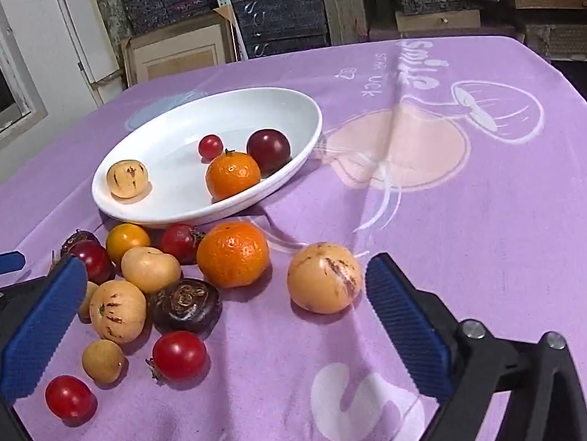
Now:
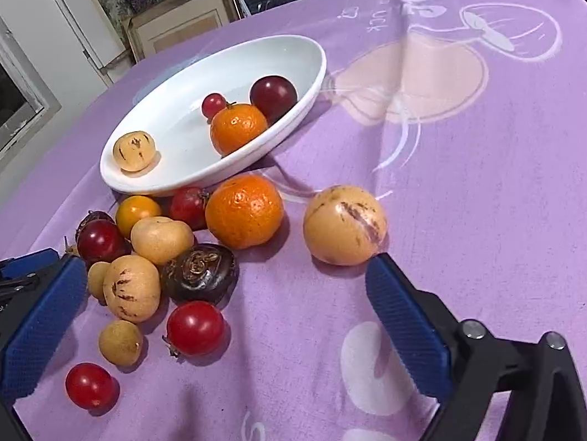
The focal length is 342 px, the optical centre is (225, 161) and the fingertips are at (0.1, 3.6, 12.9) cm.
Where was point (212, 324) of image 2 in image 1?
[197, 353]
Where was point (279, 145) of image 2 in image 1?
[269, 197]
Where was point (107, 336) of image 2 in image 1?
[91, 352]
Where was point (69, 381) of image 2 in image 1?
[49, 391]
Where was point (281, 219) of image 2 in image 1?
[266, 265]
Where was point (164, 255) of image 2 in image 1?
[153, 284]
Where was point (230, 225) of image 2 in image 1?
[221, 266]
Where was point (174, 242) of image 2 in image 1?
[163, 274]
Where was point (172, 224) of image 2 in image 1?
[163, 256]
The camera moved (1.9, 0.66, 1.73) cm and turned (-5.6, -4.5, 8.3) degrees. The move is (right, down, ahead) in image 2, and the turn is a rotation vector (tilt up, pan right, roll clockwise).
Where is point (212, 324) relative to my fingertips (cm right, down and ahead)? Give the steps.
Same point in image 1: (197, 353)
Lens distortion: large, but it has little effect on this depth
With the camera's turn undone = (197, 353) rotated by (5.6, 4.5, -8.3) degrees = (249, 311)
Disparity in x = 249 - 212 = 37 px
Pixels from centre = 249 - 225 = 24 px
Depth = (focal length * move right - pixels from centre * move ahead) / disparity = (342 * 1.9 - 24 * 1.73) / 37 = (649.8 - 41.52) / 37 = 608.28 / 37 = 16.4 cm
Right of the camera ~ -0.6 cm
Down from the camera ~ 8.5 cm
From the fingertips = (right, down, depth) - fingertips = (-0.6, 8.5, 16.4) - (0.1, 3.6, 12.9) = (-0.7, 4.9, 3.5) cm
If I closed now, would that point be between the fingertips? no
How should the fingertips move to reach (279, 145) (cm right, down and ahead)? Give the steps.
Same point in image 1: (269, 197)
Lens distortion: small
With the camera's turn undone = (269, 197) rotated by (5.6, 4.5, -8.3) degrees = (299, 155)
Disparity in x = 299 - 279 = 20 px
Pixels from centre = 299 - 225 = 74 px
Depth = (focal length * move right - pixels from centre * move ahead) / disparity = (342 * 1.9 - 74 * 1.73) / 20 = (649.8 - 128.02) / 20 = 521.78 / 20 = 26.1 cm
Right of the camera = (x - centre x) * depth / focal length = (279 - 225) * 26.1 / 342 = 4.1 cm
Down from the camera = (y - centre y) * depth / focal length = (145 - 161) * 26.1 / 342 = -1.2 cm
From the fingertips = (right, down, depth) - fingertips = (4.1, -1.2, 26.1) - (0.1, 3.6, 12.9) = (4.0, -4.8, 13.2) cm
If I closed now, would that point be between the fingertips? no
